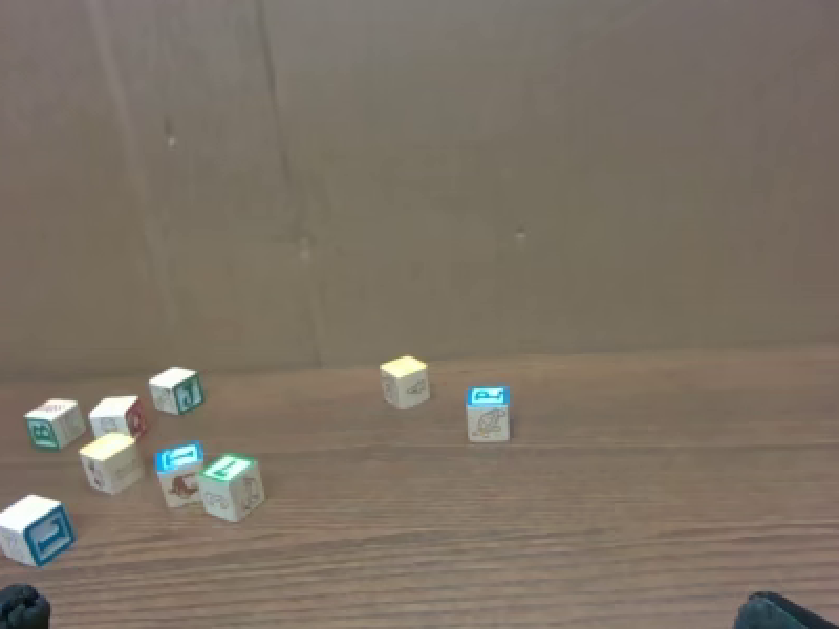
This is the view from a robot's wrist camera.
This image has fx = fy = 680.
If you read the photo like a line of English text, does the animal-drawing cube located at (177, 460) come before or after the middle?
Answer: before
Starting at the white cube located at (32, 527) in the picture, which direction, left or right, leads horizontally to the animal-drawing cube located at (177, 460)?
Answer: right
